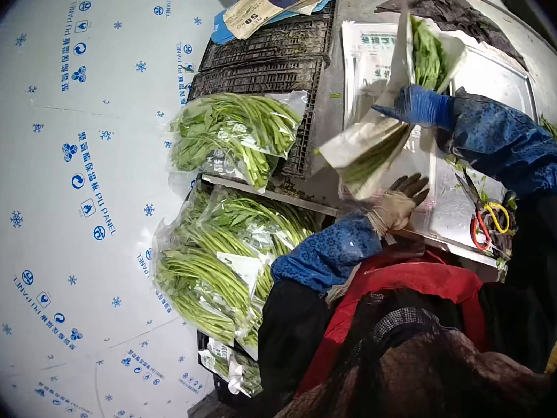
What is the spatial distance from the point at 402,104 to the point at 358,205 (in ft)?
1.047

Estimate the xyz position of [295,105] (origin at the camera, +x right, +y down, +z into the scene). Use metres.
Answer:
(0.050, -0.301, 0.573)

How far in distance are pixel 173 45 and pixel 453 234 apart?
4.057ft

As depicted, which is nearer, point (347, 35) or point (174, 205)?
point (347, 35)

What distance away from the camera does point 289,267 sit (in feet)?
1.382

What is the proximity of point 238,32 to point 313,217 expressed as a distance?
2.642ft

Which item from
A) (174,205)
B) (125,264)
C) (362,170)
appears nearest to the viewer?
(362,170)

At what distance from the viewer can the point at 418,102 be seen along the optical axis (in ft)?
0.907

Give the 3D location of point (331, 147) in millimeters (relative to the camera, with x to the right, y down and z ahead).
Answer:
(120, -138, 459)

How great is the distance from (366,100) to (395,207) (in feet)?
1.193

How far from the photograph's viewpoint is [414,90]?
0.277 metres

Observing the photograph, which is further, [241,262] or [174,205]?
[174,205]

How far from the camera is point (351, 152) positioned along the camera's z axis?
0.422 m

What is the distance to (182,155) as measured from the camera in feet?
2.305

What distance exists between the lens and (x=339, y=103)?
0.575m

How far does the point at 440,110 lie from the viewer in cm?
25.0

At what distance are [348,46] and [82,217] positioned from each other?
107.5cm

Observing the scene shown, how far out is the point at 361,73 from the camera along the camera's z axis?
0.525m

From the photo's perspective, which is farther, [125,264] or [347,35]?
[125,264]

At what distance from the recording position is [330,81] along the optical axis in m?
0.586

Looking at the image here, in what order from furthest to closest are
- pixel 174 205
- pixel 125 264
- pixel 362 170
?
1. pixel 174 205
2. pixel 125 264
3. pixel 362 170

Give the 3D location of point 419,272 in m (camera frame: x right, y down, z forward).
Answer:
(0.204, 0.091, 0.252)

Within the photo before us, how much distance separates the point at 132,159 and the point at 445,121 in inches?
36.82
